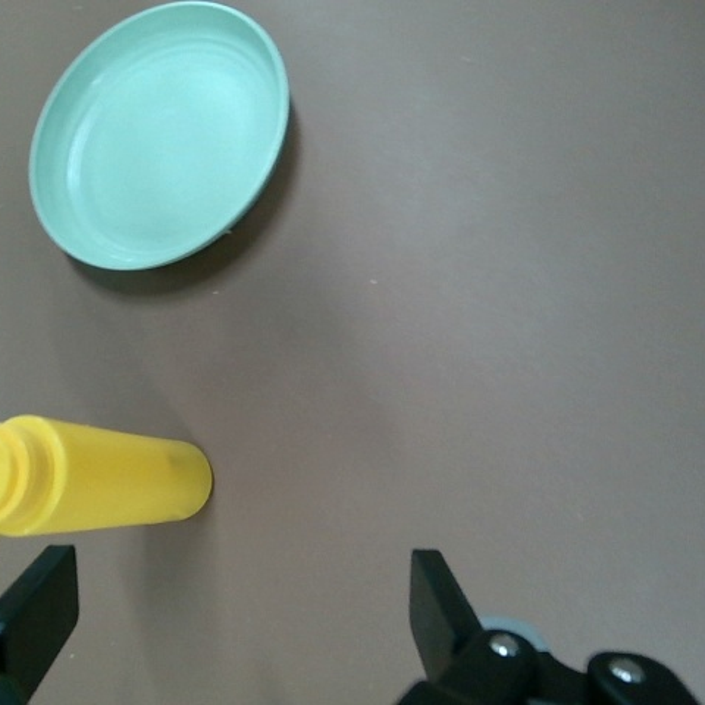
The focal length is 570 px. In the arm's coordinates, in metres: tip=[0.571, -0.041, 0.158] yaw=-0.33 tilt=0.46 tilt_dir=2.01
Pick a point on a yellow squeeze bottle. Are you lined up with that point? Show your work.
Yellow squeeze bottle: pixel (27, 476)
Spot straight below the gripper: (360, 520)
Gap right in the image: about -0.094 m
Gap up in the image: about 0.025 m
Image right, in the arm's axes = (cos(yaw), sin(yaw)) = (cos(-0.33), sin(-0.33)) = (0.946, -0.324)
Image up, in the arm's axes = (-sin(yaw), cos(yaw)) = (0.324, 0.946)
Move = gap right * image right + gap up * image up = -0.094 * (0.946, -0.324) + 0.025 * (0.324, 0.946) = (-0.081, 0.054) m
New position = tip + move = (0.571, -0.041) + (-0.081, 0.054) = (0.490, 0.013) m
Length of the move = sqrt((-0.081)^2 + 0.054^2) = 0.097 m
Lined up (within 0.02 m)? 0.097 >= 0.02, so no
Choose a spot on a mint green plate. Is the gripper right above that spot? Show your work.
Mint green plate: pixel (160, 131)
Spot straight below the gripper: (360, 520)
Gap right in the image: about -0.132 m
Gap up in the image: about 0.266 m
Image right, in the arm's axes = (cos(yaw), sin(yaw)) = (cos(-0.33), sin(-0.33)) = (0.946, -0.324)
Image up, in the arm's axes = (-sin(yaw), cos(yaw)) = (0.324, 0.946)
Move = gap right * image right + gap up * image up = -0.132 * (0.946, -0.324) + 0.266 * (0.324, 0.946) = (-0.039, 0.294) m
New position = tip + move = (0.571, -0.041) + (-0.039, 0.294) = (0.532, 0.253) m
Length of the move = sqrt((-0.039)^2 + 0.294^2) = 0.297 m
Lined up (within 0.02 m)? 0.297 >= 0.02, so no
